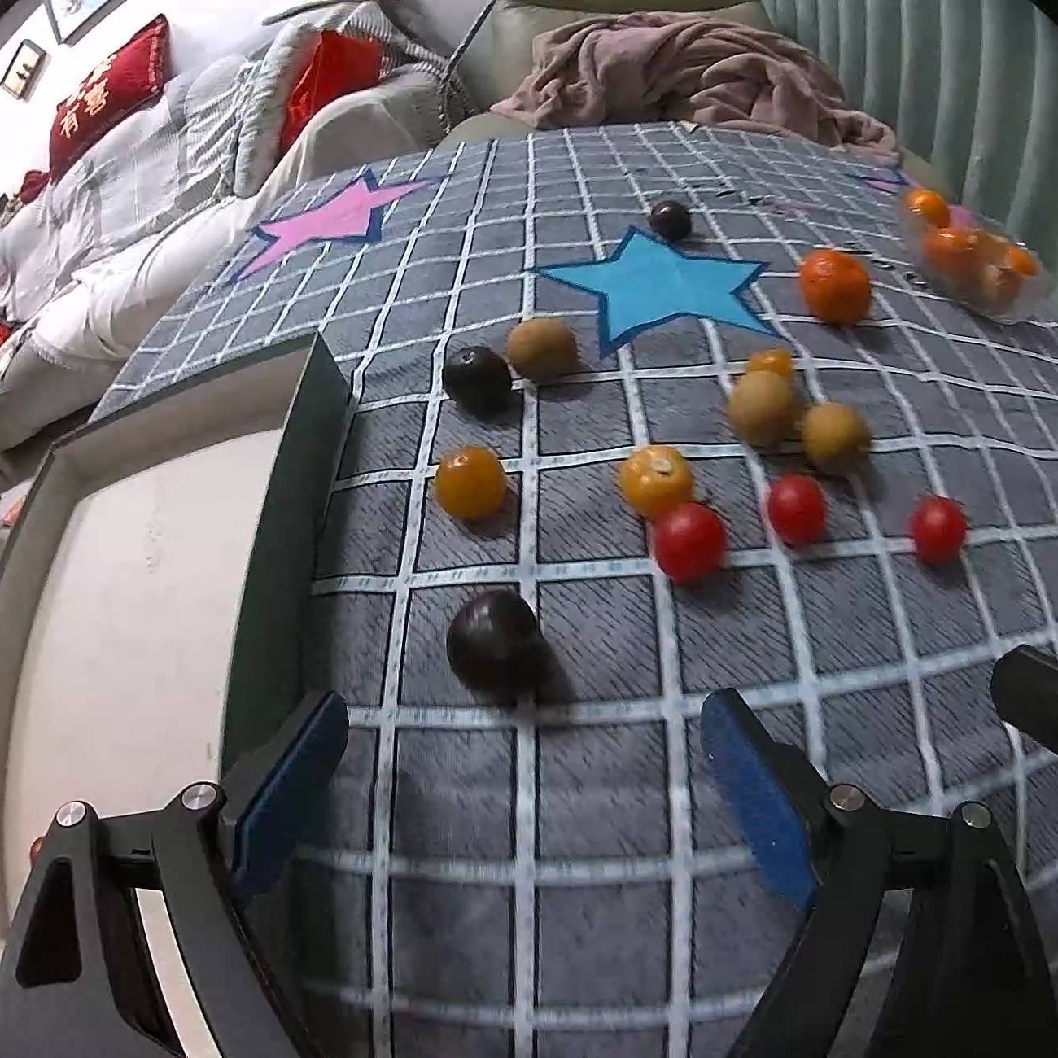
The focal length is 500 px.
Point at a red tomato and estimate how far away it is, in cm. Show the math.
Pixel: (687, 534)
Edges: (672, 509), (704, 574)
Span in the image = √((704 − 672)² + (574 − 509)²) = 72 px
Actual span ≈ 2.0 cm
Depth = focal length × actual span / span in the image = 500 × 2.0 / 72 = 13.9 cm
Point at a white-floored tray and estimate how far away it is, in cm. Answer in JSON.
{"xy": [149, 592], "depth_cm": 16.7}
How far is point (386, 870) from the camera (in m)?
0.112
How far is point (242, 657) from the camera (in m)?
0.114
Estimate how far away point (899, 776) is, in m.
0.101
